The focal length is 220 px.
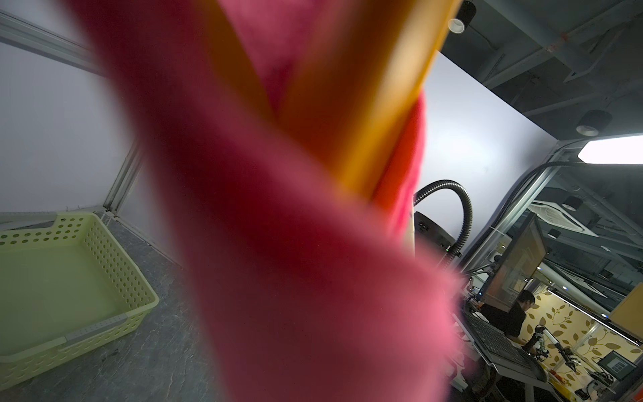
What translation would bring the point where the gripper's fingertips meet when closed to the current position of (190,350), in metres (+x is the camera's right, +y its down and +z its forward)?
(-0.308, 0.274, 0.419)

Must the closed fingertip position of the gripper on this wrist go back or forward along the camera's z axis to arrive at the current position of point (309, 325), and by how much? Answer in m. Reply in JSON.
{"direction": "back", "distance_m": 0.019}

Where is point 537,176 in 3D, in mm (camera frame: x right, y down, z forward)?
(605, -58, 644)

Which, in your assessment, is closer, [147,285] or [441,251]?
[441,251]

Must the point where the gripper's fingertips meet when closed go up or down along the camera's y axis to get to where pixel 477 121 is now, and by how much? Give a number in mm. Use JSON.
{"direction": "up", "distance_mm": 257}

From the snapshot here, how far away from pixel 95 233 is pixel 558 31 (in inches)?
109.49

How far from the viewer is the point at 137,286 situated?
0.490 metres

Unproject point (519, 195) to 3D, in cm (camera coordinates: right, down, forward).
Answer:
(56.5, -0.7, 65.9)

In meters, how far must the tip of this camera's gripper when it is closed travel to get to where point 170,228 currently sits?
0.069

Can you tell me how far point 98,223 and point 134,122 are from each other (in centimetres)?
67.1

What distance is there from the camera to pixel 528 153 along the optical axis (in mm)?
658

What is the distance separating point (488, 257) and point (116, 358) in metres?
0.929

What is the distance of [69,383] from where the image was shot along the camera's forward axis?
36.4cm

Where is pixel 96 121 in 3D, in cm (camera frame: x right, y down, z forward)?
(-56.8, -17.7, 55.7)

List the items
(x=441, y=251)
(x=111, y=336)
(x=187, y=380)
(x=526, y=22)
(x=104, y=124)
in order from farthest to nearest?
(x=526, y=22), (x=104, y=124), (x=187, y=380), (x=111, y=336), (x=441, y=251)

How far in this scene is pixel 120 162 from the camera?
686 millimetres

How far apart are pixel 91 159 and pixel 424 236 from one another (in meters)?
0.826

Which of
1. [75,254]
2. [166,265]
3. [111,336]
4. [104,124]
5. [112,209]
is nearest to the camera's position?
[111,336]

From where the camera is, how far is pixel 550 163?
0.630 m

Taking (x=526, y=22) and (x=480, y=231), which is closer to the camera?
(x=480, y=231)

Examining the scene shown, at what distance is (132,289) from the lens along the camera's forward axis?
49.4 centimetres

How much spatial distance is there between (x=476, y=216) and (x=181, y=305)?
87.1 cm

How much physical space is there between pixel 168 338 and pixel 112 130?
20.62 inches

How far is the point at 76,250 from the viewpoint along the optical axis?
0.533 meters

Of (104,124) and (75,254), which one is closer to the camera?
(75,254)

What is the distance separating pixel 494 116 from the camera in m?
0.647

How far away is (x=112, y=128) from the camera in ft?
1.971
